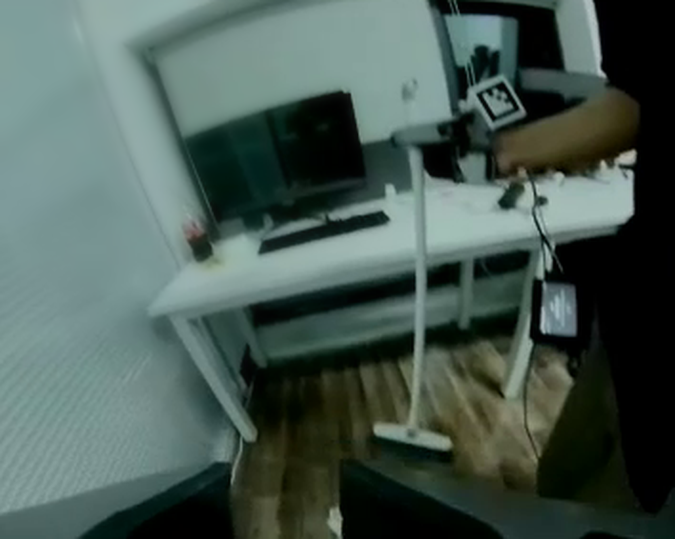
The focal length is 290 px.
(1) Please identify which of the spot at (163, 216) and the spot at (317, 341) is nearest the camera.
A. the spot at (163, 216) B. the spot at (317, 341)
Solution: A.
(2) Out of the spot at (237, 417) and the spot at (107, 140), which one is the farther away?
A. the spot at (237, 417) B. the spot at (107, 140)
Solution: A.
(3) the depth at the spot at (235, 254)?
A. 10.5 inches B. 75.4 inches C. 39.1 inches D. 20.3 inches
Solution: C.
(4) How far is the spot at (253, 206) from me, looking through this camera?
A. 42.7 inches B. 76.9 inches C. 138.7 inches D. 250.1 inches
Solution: A.
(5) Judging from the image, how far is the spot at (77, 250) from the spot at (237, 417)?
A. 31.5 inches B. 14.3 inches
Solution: A.
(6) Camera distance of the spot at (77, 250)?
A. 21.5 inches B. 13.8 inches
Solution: A.
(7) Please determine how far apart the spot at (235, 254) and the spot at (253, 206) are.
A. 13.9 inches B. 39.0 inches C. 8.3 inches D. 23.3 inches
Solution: C.
